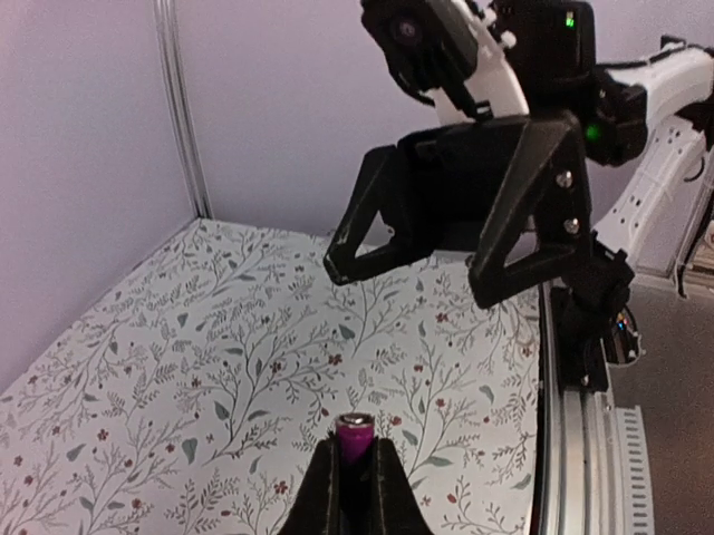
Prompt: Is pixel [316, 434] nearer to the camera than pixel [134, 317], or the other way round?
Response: pixel [316, 434]

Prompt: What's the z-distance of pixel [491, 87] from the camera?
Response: about 16.6 cm

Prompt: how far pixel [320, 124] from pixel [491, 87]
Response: about 52.8 cm

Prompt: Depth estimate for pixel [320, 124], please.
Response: about 65.2 cm

